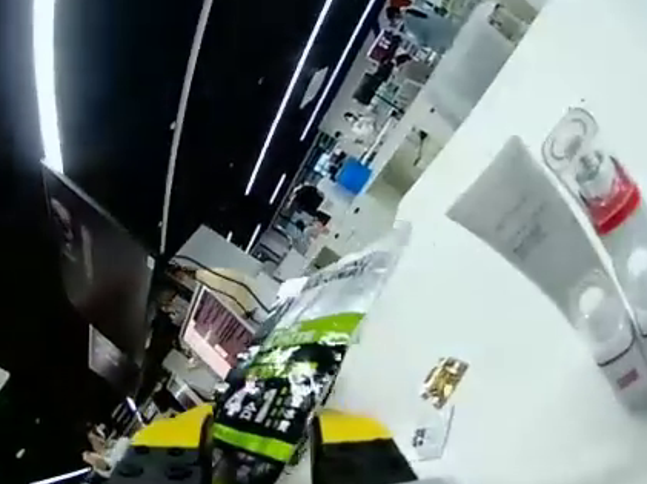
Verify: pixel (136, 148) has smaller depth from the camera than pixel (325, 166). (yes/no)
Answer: Yes
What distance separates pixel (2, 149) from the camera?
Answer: 1.16 metres
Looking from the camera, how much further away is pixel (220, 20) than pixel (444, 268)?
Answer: 1.92 metres
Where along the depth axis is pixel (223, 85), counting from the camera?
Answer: 3.30 metres
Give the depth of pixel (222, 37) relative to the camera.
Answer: 2.69 metres
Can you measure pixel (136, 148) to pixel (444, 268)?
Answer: 2.90 metres
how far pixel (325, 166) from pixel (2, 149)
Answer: 4.81 metres
